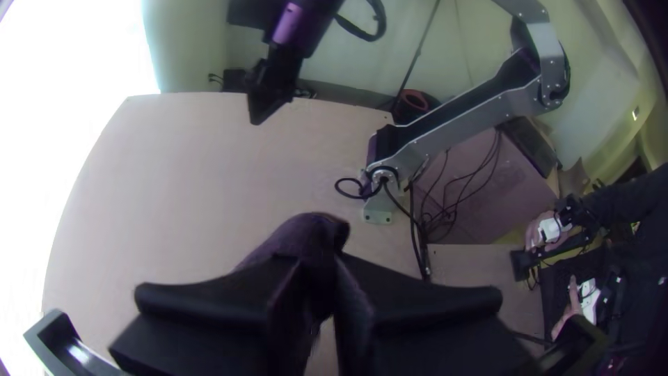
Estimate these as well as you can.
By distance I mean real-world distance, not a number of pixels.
how far apart point (x=347, y=48) and point (x=447, y=27)
Answer: 0.777 meters.
Tell me how far into the scene point (x=393, y=179) sits, measured from the camera.
Answer: 0.363 meters.
Compute the depth of point (x=442, y=222) in camera coordinates.
Answer: 0.833 meters.
Calculate the distance from point (x=410, y=83) to point (x=154, y=151).
Answer: 1.832 meters.
From where this photo was taken, how far away is point (x=347, y=48)?
Answer: 1.544 meters.
For this image, determine the depth of point (x=223, y=223).
Answer: 0.365 meters.
Along the camera's viewing axis, how much farther is point (x=410, y=83) than point (x=154, y=151)?
Answer: 1.254 meters.
